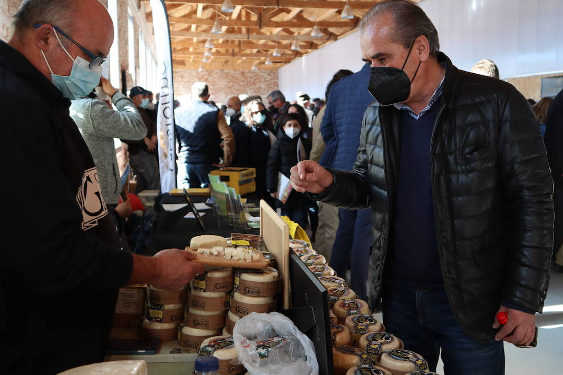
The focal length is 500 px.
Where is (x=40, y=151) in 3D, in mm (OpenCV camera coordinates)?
(-551, -82, 1154)

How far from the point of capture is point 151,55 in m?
20.0

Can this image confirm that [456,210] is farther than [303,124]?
No

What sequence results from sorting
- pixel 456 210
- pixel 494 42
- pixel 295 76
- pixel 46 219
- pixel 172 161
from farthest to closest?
pixel 295 76
pixel 494 42
pixel 172 161
pixel 456 210
pixel 46 219

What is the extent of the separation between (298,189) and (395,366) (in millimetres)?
732

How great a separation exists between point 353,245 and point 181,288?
1851 millimetres

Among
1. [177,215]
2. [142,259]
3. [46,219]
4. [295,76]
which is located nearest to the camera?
[46,219]

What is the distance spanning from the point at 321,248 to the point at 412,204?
320cm

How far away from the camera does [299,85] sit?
80.7 feet

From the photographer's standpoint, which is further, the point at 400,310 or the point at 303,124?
the point at 303,124

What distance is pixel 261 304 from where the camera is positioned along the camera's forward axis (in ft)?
5.28

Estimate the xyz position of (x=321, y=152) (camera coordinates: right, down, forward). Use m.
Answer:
(0.37, -0.33, 4.68)

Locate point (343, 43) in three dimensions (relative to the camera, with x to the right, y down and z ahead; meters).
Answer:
(2.25, -5.19, 17.91)

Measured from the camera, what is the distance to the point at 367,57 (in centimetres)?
174

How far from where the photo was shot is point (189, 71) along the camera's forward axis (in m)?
30.4

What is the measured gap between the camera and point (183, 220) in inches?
139

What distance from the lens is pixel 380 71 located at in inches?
65.5

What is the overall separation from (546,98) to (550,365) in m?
3.52

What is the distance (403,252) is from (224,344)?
0.70 m

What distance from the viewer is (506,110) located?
158 centimetres

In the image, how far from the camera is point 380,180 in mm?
1773

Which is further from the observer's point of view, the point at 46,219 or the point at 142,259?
the point at 142,259
